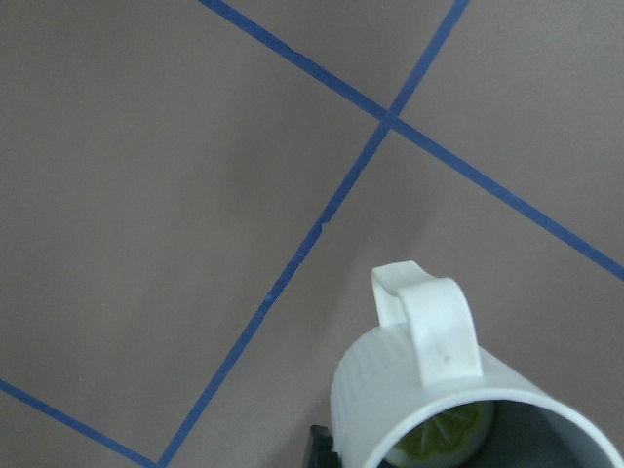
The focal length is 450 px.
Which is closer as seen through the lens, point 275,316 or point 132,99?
point 132,99

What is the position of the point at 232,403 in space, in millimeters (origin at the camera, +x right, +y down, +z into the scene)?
(-75, 155, 423)

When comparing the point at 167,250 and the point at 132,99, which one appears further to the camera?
the point at 167,250

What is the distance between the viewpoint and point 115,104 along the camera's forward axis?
36.9cm

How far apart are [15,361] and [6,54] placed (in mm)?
270

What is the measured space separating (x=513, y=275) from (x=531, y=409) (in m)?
0.24

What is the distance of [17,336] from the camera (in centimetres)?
41.3

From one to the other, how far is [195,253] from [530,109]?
0.30m

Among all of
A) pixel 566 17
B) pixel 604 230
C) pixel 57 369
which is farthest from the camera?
pixel 57 369

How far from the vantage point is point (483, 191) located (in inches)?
14.98

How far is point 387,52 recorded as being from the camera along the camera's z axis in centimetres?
35.9

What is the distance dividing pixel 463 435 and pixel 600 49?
1.058 feet

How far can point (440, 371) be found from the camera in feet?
0.49

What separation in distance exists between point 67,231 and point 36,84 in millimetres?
123

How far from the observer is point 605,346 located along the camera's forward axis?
40.7cm

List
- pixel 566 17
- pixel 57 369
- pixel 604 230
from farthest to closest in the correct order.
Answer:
pixel 57 369, pixel 604 230, pixel 566 17

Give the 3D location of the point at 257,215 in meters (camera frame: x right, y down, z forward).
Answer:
(-0.047, -0.018, 0.387)

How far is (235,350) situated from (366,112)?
0.781 feet

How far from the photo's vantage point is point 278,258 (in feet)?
1.29

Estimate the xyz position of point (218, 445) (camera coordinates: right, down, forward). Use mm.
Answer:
(-89, 199, 433)

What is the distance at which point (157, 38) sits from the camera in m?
0.36

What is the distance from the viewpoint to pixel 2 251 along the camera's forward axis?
1.300ft
